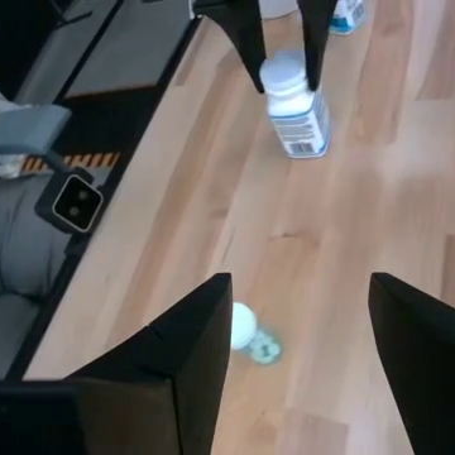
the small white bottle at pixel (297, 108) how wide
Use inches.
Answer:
Around 1.7 inches
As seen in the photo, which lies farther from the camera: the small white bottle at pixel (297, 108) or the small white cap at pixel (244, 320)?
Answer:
The small white bottle
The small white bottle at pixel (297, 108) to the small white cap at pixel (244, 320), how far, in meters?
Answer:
Around 0.166 meters
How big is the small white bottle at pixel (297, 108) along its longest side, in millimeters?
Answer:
Around 91 millimeters
